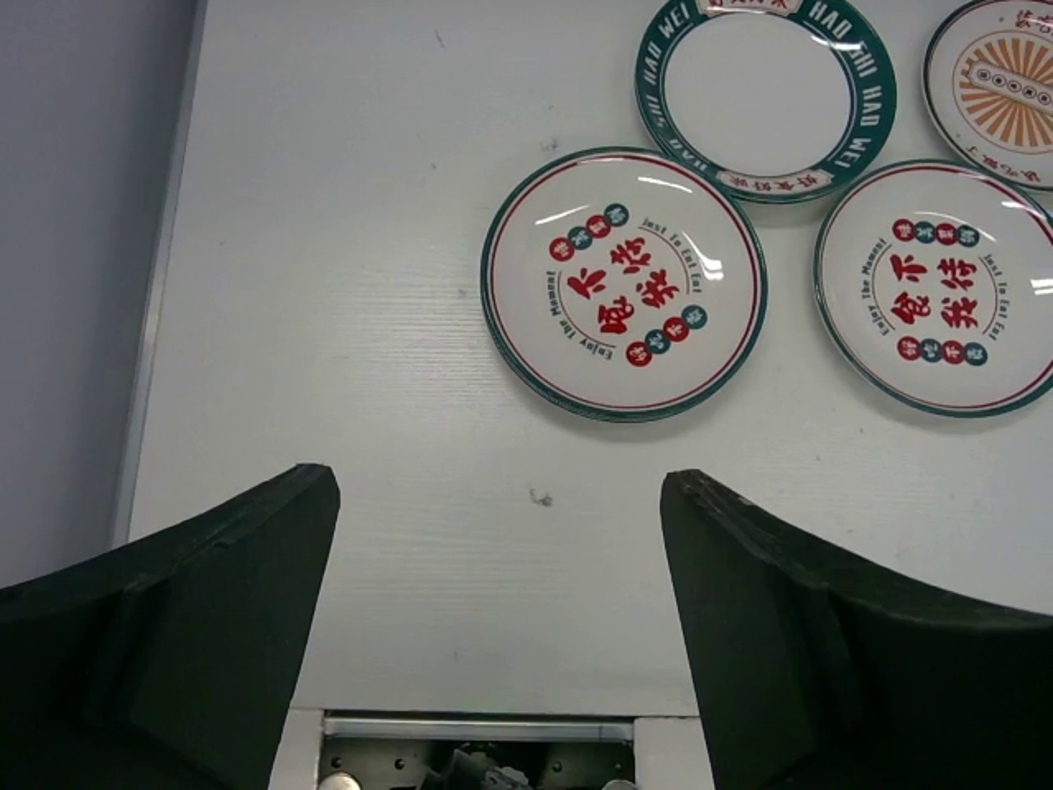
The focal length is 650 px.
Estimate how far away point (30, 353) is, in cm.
39.9
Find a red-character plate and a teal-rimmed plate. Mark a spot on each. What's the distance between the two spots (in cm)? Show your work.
Red-character plate: at (627, 280), depth ≈ 46.0 cm
Teal-rimmed plate: at (765, 94), depth ≈ 50.2 cm
Difference in the image plane ≈ 19.5 cm
Depth difference = 50.2 - 46.0 = 4.2 cm
Total distance = sqrt(difference in the image plane^2 + depth difference^2) = sqrt(19.5^2 + 4.2^2) = 19.9 cm
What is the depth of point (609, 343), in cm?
44.9
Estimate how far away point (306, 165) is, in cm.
49.1
